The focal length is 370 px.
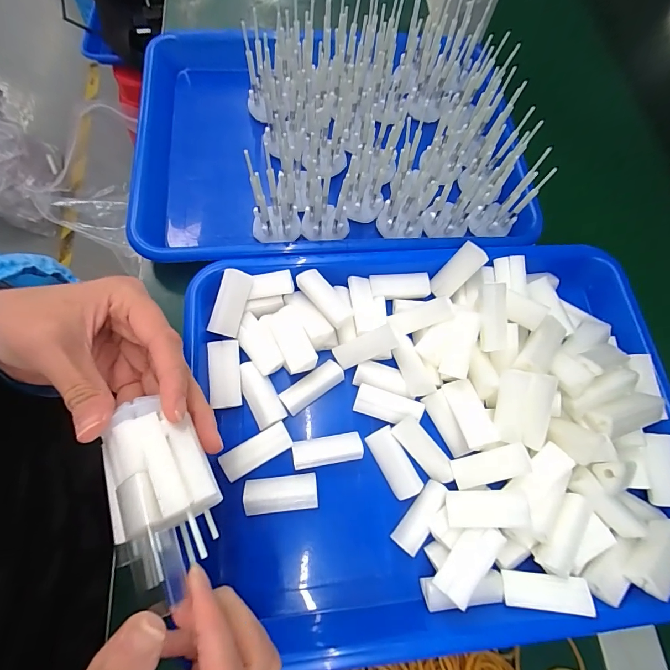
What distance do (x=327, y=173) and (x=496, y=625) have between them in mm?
343

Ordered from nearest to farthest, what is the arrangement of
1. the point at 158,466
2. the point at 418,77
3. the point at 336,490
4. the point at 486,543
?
the point at 158,466 → the point at 486,543 → the point at 336,490 → the point at 418,77

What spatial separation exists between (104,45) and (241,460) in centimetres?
89.5

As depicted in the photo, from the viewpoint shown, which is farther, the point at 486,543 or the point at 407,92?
the point at 407,92

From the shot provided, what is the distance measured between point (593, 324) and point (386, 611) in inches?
9.43

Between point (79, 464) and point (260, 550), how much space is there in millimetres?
145

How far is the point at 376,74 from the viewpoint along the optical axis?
33.2 cm

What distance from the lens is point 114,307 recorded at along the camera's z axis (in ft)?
0.616

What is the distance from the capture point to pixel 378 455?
0.809 ft

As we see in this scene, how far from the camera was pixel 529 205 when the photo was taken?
0.292m

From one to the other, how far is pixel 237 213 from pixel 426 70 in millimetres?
222

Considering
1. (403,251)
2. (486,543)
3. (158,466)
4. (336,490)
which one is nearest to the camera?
(158,466)

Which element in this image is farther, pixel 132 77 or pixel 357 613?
pixel 132 77

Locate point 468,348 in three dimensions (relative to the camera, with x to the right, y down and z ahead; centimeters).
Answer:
(8.9, 0.9, 24.5)

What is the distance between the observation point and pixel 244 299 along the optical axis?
26.4 cm

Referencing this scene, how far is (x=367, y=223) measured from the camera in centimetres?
31.8

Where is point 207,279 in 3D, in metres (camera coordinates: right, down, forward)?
(-0.090, -0.039, 0.259)

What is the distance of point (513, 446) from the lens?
0.730 feet

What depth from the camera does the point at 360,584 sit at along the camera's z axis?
0.748 ft

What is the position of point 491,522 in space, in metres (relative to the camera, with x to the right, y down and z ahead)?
(0.090, 0.108, 0.212)

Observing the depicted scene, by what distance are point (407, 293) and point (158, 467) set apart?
0.199 m

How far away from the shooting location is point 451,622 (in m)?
0.209

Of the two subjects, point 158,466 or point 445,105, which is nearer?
point 158,466
